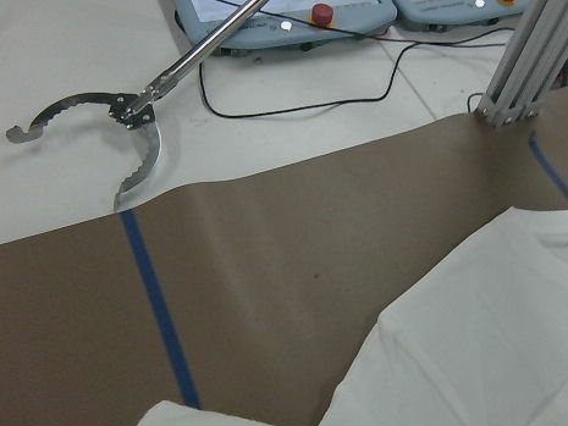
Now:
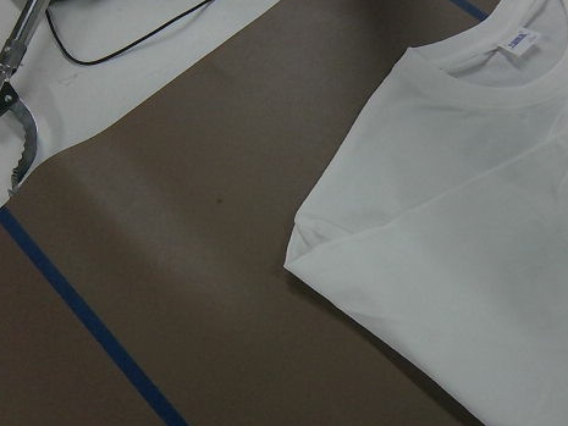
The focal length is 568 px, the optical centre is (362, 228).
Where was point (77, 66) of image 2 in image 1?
[210, 114]
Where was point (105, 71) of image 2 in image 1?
[233, 127]
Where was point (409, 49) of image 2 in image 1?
[511, 208]
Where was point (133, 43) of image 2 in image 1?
[263, 112]
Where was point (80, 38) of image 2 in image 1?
[220, 92]
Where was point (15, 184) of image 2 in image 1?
[122, 192]
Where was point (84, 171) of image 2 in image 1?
[210, 207]
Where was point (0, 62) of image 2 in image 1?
[152, 86]
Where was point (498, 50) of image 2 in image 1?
out of view
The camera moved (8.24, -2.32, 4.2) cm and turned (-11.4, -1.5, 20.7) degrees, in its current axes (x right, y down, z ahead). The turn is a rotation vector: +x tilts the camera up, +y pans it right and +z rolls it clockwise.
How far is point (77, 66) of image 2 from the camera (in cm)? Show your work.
Match in image 1: (210, 114)
Lens distortion: small
With the camera's turn undone = (210, 114) rotated by (11.4, 1.5, -20.7) degrees = (166, 57)
Disparity in x = 166 - 77 = 89 px
Pixels from centre = 166 - 362 = -196 px
Depth = (focal length × move right - pixels from centre × move ahead) / disparity = (568 × 8.24 - (-196) × 4.2) / 89 = (4680.32 - (-823.2)) / 89 = 5503.52 / 89 = 61.8 cm
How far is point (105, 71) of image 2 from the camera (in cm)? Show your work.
Match in image 1: (233, 127)
Lens distortion: small
With the camera's turn undone = (233, 127) rotated by (11.4, 1.5, -20.7) degrees = (193, 61)
Disparity in x = 193 - 105 = 88 px
Pixels from centre = 193 - 362 = -169 px
Depth = (focal length × move right - pixels from centre × move ahead) / disparity = (568 × 8.24 - (-169) × 4.2) / 88 = (4680.32 - (-709.8)) / 88 = 5390.12 / 88 = 61.3 cm
